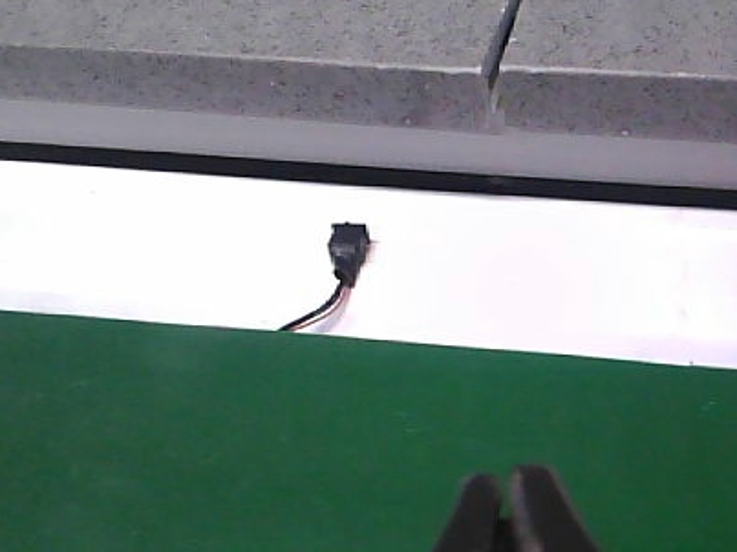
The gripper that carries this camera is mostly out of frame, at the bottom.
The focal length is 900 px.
sideways offset of the connector at pixel (348, 245) from fingertips: 9.1 centimeters left
Euclidean distance to the green conveyor belt from fingertips: 25.5 centimeters
approach-axis distance from the fingertips to the connector at pixel (348, 245): 38.5 centimeters
